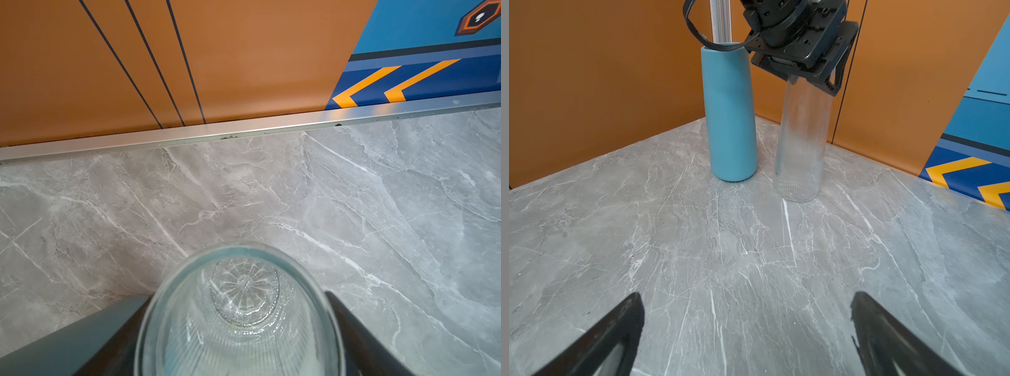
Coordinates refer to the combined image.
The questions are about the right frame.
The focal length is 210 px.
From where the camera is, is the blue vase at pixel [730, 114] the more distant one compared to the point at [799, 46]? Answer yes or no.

Yes

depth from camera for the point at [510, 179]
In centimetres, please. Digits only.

43.4

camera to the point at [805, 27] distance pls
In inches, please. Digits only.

8.2

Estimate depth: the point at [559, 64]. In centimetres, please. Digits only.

41.6

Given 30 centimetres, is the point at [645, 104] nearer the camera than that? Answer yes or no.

No

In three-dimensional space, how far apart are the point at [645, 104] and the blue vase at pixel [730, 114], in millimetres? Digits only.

386

